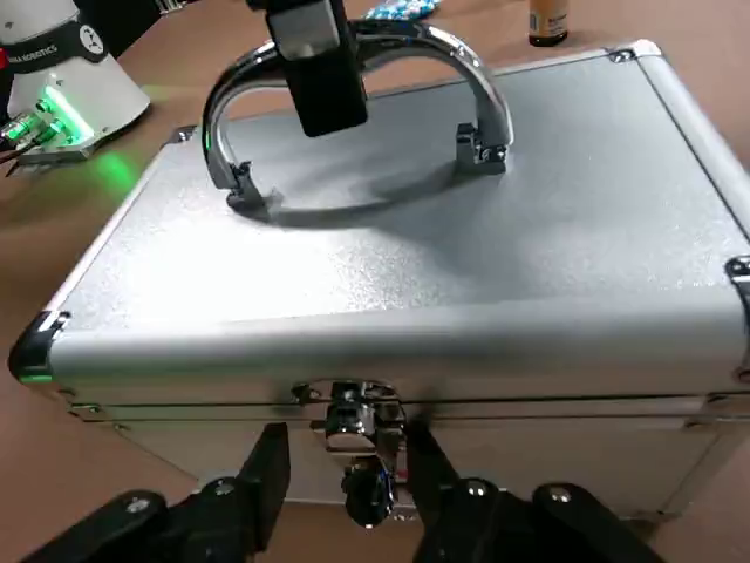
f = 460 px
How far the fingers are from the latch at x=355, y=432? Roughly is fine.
About 3 centimeters straight-line.
